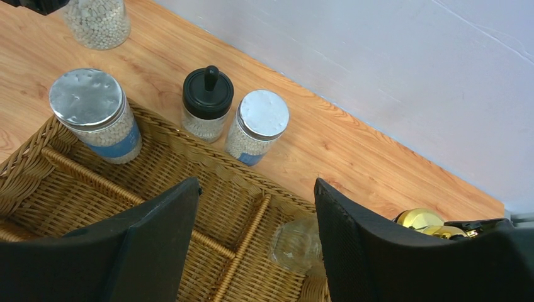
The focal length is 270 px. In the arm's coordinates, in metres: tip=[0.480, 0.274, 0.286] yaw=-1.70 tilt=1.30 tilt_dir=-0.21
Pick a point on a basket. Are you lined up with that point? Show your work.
Basket: at (65, 190)
Where the gripper would land if lowered vertically: (210, 236)
Offset right in the picture ~ -0.187 m
Offset up in the picture ~ 0.049 m
Picture right, in the arm's axes = (cos(yaw), sin(yaw)) = (cos(-1.70), sin(-1.70)) = (-0.129, -0.992)
Picture up, in the arm's axes = (-sin(yaw), cos(yaw)) = (0.992, -0.129)
Move = offset right * picture right + offset up * picture up = -0.187 * (-0.129, -0.992) + 0.049 * (0.992, -0.129) = (0.073, 0.179) m
Target = tip + move = (0.480, 0.274) + (0.073, 0.179) = (0.553, 0.453) m
Length of the move = sqrt(0.073**2 + 0.179**2) = 0.193 m
Lined up (within 0.02 m)? 0.193 >= 0.02, so no
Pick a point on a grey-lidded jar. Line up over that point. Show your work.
Grey-lidded jar: at (89, 106)
Where the gripper would land if lowered vertically: (210, 236)
Offset right in the picture ~ -0.126 m
Offset up in the picture ~ 0.087 m
Picture right, in the arm's axes = (cos(yaw), sin(yaw)) = (cos(-1.70), sin(-1.70)) = (-0.129, -0.992)
Picture up, in the arm's axes = (-sin(yaw), cos(yaw)) = (0.992, -0.129)
Move = offset right * picture right + offset up * picture up = -0.126 * (-0.129, -0.992) + 0.087 * (0.992, -0.129) = (0.103, 0.114) m
Target = tip + move = (0.480, 0.274) + (0.103, 0.114) = (0.583, 0.388) m
Length of the move = sqrt(0.103**2 + 0.114**2) = 0.154 m
Already lined up (within 0.02 m)? 0.154 >= 0.02, so no
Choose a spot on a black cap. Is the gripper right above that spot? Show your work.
Black cap: at (208, 87)
Where the gripper would land if lowered vertically: (210, 236)
Offset right in the picture ~ -0.026 m
Offset up in the picture ~ 0.155 m
Picture right, in the arm's axes = (cos(yaw), sin(yaw)) = (cos(-1.70), sin(-1.70)) = (-0.129, -0.992)
Picture up, in the arm's axes = (-sin(yaw), cos(yaw)) = (0.992, -0.129)
Move = offset right * picture right + offset up * picture up = -0.026 * (-0.129, -0.992) + 0.155 * (0.992, -0.129) = (0.157, 0.006) m
Target = tip + move = (0.480, 0.274) + (0.157, 0.006) = (0.637, 0.280) m
Length of the move = sqrt(0.157**2 + 0.006**2) = 0.157 m
Lined up (within 0.02 m)? 0.157 >= 0.02, so no
